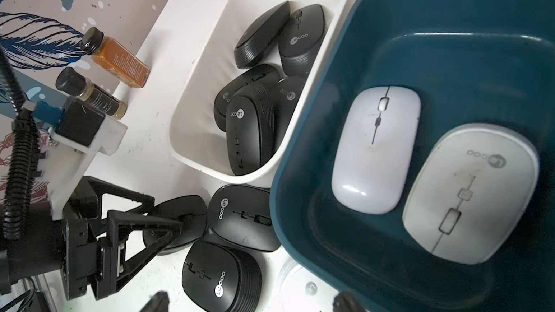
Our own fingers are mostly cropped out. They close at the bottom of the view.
**Question:** If I'm the end effector, what's the offset to the black mouse at x=303, y=33 from my fingertips? [meters] A rough figure will do.
**Answer:** Right 0.06 m; up 0.09 m; forward 0.24 m

**Question:** Is the teal bin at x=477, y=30 leftward or rightward of the gripper?
**Answer:** Right

**Question:** In gripper-forward terms, how far away is the teal bin from the tips? [meters] A rough figure will do.
**Answer:** About 0.17 m

**Question:** What side-to-side motion aligns the claw with the white mouse at x=379, y=130? [meters] A rough figure will do.
**Answer:** Right 0.11 m

**Question:** How far forward must the end effector still travel before its fingertips draw even with the white mouse at x=379, y=130? [meters] A rough figure will do.
**Answer:** About 0.13 m

